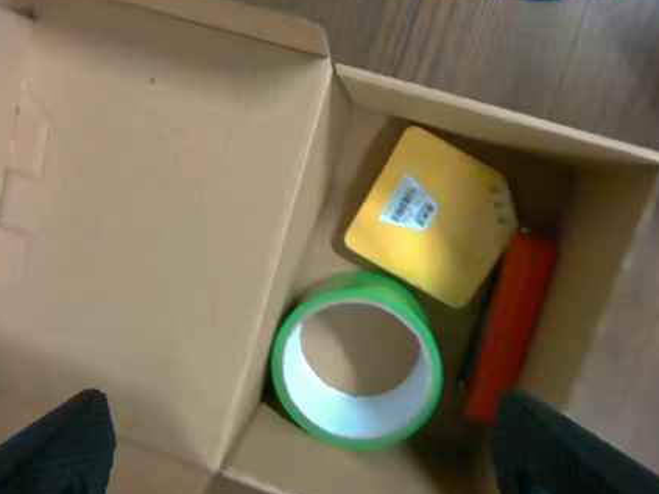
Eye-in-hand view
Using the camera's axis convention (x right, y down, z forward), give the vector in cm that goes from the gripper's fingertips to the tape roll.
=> (2.9, 7.3, 19.3)
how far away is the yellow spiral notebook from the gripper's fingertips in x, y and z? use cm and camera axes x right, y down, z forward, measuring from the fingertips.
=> (7.1, -3.8, 18.8)
